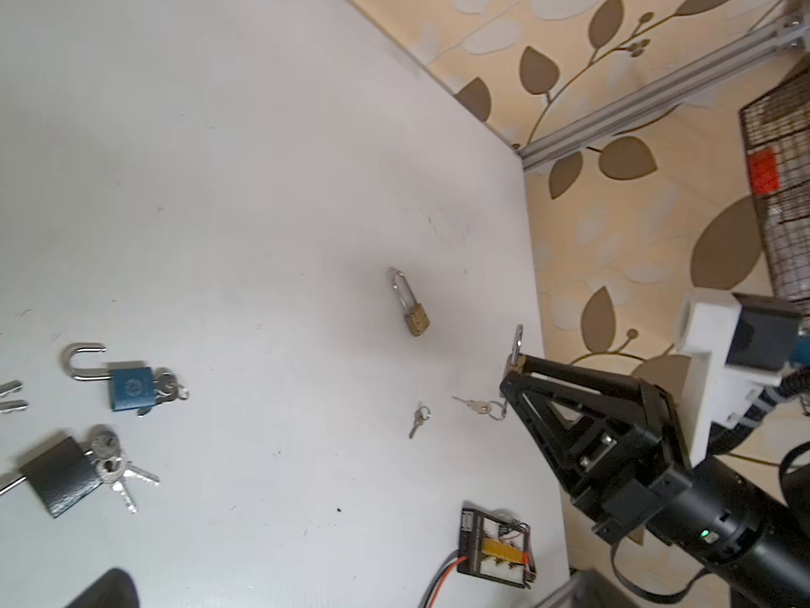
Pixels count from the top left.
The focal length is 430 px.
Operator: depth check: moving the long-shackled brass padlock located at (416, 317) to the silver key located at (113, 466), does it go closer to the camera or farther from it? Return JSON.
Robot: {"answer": "closer"}
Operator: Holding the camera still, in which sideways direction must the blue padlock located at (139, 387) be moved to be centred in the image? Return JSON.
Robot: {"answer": "right"}
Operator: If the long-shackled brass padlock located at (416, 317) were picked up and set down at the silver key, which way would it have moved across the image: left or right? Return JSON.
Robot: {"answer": "left"}
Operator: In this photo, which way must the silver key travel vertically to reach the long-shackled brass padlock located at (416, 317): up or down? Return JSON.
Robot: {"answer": "up"}
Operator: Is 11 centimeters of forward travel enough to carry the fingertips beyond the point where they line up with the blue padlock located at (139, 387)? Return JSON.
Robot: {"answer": false}
